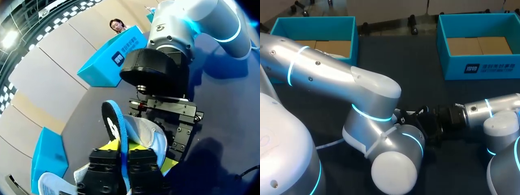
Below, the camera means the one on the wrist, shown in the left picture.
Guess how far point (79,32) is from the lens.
~58.1 in

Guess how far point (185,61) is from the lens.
~4.6 in

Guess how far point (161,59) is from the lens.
~3.4 in

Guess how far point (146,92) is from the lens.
~4.6 in

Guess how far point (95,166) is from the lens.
~2.5 in

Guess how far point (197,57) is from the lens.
~9.3 in

